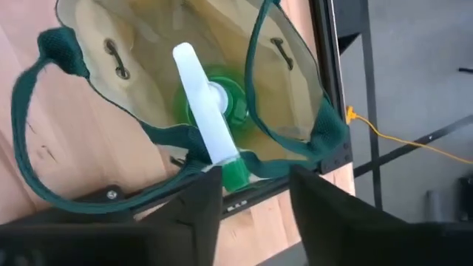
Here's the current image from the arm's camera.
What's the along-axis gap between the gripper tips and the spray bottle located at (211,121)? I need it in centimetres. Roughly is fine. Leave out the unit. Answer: 3
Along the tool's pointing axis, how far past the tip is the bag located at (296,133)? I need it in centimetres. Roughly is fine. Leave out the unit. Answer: 9
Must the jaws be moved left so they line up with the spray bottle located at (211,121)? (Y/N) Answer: Y
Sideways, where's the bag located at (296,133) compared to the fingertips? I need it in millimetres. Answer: 39 to the right
